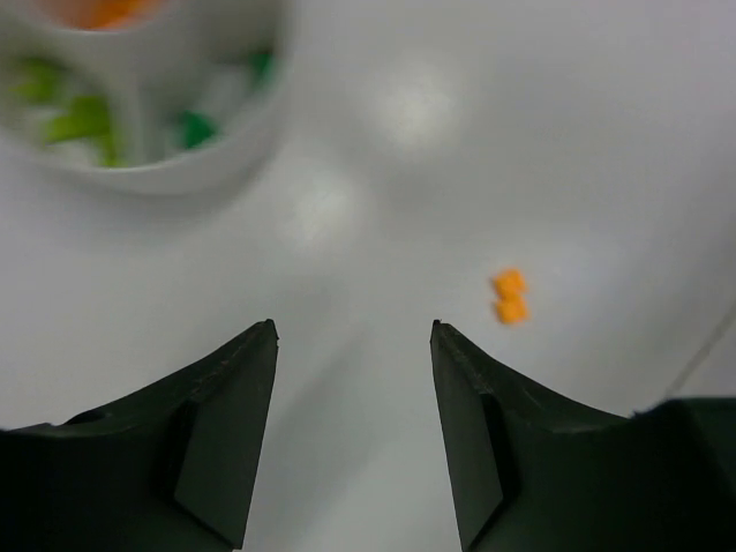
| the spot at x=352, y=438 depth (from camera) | 29.4 cm |
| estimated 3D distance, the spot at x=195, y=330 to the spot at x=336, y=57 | 19.4 cm |
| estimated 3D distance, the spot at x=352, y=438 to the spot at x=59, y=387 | 17.9 cm |
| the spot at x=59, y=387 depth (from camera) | 26.6 cm |
